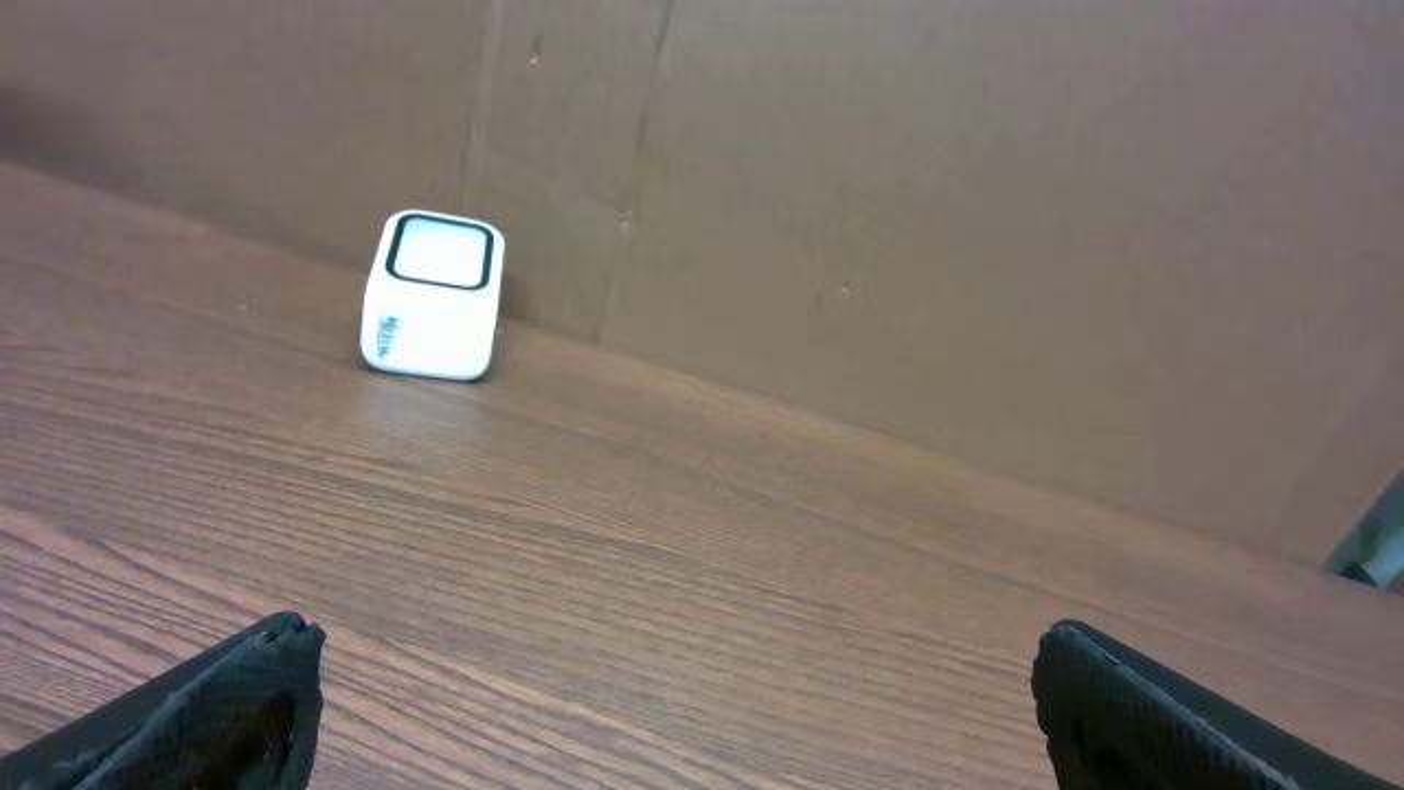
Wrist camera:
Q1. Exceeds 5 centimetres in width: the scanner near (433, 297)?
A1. yep

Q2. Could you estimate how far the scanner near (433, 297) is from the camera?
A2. about 19.7 inches

